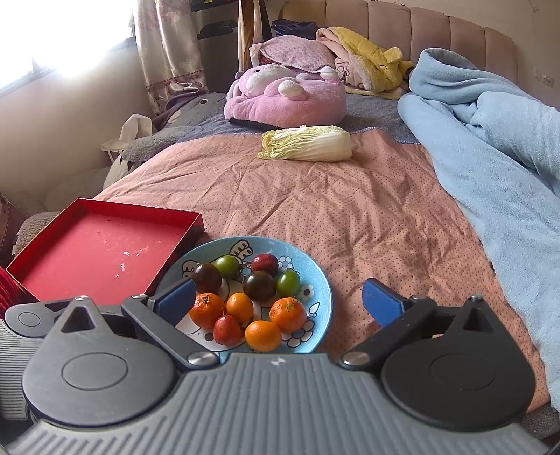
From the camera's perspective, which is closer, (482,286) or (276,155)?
(482,286)

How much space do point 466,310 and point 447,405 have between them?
1.83 inches

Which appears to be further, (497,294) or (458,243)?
(458,243)

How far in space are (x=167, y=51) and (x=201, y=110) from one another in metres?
0.512

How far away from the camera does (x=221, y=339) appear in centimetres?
23.8

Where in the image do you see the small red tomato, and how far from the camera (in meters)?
(227, 329), 0.240 meters

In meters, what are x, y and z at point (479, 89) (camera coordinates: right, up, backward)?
(0.529, 0.343, -0.474)

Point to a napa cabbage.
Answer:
(308,143)

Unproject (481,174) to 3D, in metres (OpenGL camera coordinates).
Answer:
(0.341, 0.076, -0.339)

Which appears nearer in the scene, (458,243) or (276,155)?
(458,243)

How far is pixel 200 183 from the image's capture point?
516mm

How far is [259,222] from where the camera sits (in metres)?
0.412

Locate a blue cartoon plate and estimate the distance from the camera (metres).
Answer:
(320, 290), 0.290 metres

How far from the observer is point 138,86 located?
1358mm

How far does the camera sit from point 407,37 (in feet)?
4.393

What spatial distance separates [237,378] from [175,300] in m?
0.064

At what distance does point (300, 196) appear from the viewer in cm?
46.0

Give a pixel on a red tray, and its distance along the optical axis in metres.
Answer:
[102,252], 0.363 metres

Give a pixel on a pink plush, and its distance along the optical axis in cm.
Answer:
(283, 98), 62.9 cm

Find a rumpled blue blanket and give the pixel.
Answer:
[508, 157]

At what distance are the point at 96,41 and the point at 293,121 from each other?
1.477 m

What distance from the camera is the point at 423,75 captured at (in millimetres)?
659

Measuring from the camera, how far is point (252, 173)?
1.747ft
